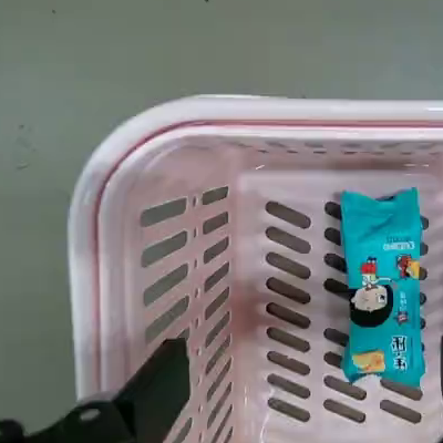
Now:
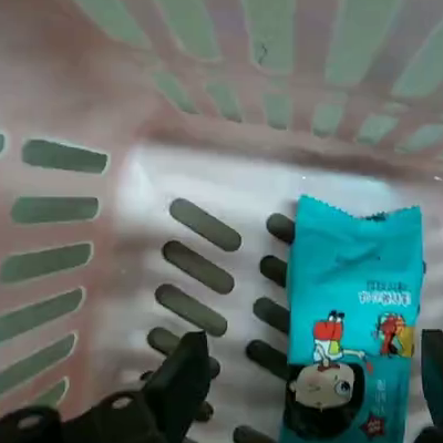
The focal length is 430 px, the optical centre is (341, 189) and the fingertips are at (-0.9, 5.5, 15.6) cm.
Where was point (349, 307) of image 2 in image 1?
[378, 254]
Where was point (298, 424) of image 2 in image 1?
[358, 320]
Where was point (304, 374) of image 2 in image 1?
[358, 293]
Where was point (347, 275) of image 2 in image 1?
[375, 235]
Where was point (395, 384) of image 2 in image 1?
[411, 294]
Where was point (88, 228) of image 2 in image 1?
[227, 228]
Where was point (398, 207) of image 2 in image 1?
[403, 188]
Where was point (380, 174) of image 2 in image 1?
[389, 168]
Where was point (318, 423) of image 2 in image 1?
[369, 318]
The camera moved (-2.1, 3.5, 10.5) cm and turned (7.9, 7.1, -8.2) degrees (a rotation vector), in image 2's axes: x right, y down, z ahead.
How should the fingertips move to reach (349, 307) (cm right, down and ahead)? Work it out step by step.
In image 1: (378, 254)
Lens distortion: small
Corrected for the turn = (378, 254) rotated by (-7.9, -7.1, 8.2) degrees = (311, 317)
Disparity in x = 311 − 349 = -38 px
Pixels from centre = 311 − 341 = -30 px
Depth = (focal length × move right − pixels from centre × move ahead) ÷ disparity = (430 × (-2.1) − (-30) × 10.5) ÷ (-38) = (-903 − (-315)) ÷ (-38) = -588 ÷ (-38) = 15.5 cm
Right of the camera = (x − centre x) × depth ÷ focal length = (349 − 341) × 15.5 ÷ 430 = 0.3 cm
Down from the camera = (y − centre y) × depth ÷ focal length = (307 − 189) × 15.5 ÷ 430 = 4.3 cm
Offset = (right, down, depth) − fingertips = (0.3, 4.3, 15.5) − (-0.9, 5.5, 15.6) = (1.2, -1.2, -0.1) cm
Would closing now pinch that exact spot? maybe
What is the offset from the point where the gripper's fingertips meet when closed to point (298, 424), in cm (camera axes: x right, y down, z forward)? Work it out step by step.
In image 1: (358, 320)
Lens distortion: small
Corrected for the turn = (358, 320) rotated by (-7.9, -7.1, 8.2) degrees = (280, 386)
Disparity in y = 386 − 424 = -38 px
Pixels from centre = 386 − 189 = 197 px
Depth = (focal length × move down − pixels from centre × move ahead) ÷ disparity = (430 × 3.5 − 197 × 10.5) ÷ (-38) = (1505 − 2068.5) ÷ (-38) = -563.5 ÷ (-38) = 14.8 cm
Right of the camera = (x − centre x) × depth ÷ focal length = (298 − 341) × 14.8 ÷ 430 = -1.5 cm
Down from the camera = (y − centre y) × depth ÷ focal length = (424 − 189) × 14.8 ÷ 430 = 8.1 cm
Offset = (right, down, depth) − fingertips = (-1.5, 8.1, 14.8) − (-0.9, 5.5, 15.6) = (-0.6, 2.6, -0.8) cm
Would closing now pinch that exact spot? no
